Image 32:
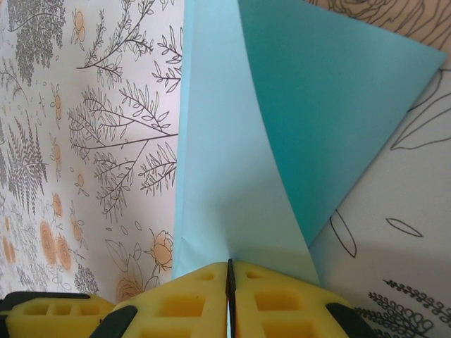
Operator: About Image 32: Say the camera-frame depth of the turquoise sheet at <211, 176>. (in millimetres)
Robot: 94 millimeters
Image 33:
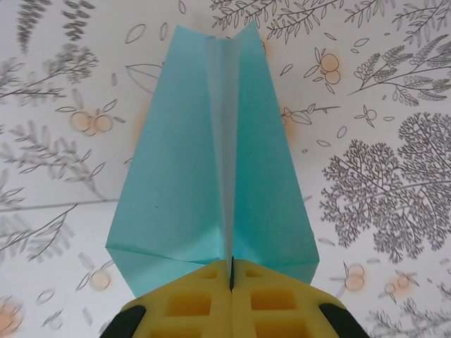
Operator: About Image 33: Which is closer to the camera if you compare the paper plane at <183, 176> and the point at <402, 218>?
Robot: the paper plane at <183, 176>
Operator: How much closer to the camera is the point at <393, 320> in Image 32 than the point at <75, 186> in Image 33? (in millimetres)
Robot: 67 millimeters
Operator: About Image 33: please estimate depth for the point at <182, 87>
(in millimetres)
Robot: 134 millimeters
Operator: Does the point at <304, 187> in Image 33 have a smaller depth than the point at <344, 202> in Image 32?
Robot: no
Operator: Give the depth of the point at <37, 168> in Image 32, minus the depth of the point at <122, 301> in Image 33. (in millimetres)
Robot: 104 millimeters
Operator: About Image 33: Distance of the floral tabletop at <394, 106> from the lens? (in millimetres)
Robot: 153 millimeters
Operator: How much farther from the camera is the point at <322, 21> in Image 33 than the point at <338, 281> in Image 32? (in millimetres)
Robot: 74 millimeters
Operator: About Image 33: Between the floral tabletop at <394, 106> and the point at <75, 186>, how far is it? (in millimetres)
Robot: 173 millimeters
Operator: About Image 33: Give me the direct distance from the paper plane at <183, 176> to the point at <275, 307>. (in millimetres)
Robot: 75 millimeters
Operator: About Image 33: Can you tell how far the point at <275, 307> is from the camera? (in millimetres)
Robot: 72 millimeters
